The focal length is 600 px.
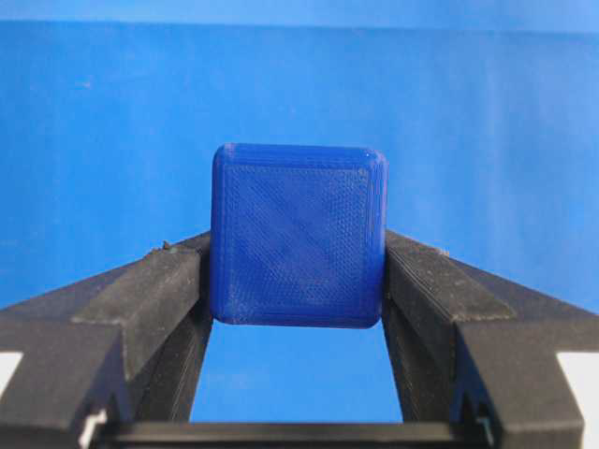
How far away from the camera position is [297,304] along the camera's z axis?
0.430 ft

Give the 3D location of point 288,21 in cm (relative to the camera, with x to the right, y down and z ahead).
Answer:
(0.0, -13.2, 39.2)

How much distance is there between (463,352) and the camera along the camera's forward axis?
3.47 inches

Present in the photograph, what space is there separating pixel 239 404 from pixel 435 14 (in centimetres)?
28.6

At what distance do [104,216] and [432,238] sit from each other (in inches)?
8.43

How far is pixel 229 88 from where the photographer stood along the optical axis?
39.1 centimetres

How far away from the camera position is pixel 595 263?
15.37 inches

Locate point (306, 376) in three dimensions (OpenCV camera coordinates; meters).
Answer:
(0.011, 0.100, 0.384)

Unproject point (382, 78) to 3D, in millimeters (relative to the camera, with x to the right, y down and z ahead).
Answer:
(62, -95, 392)

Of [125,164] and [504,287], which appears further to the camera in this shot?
[125,164]

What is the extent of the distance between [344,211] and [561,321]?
0.052 m

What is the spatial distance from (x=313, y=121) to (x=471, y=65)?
11.1 cm

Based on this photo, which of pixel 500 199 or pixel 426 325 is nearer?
pixel 426 325

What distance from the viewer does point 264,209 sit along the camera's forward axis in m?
0.130

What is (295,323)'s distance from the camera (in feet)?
0.434

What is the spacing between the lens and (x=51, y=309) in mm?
99

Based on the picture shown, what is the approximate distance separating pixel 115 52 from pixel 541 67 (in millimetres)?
281

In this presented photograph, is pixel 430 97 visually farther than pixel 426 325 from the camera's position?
Yes

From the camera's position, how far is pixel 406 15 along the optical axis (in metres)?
0.393

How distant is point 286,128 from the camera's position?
39.0 centimetres

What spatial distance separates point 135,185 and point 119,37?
98mm
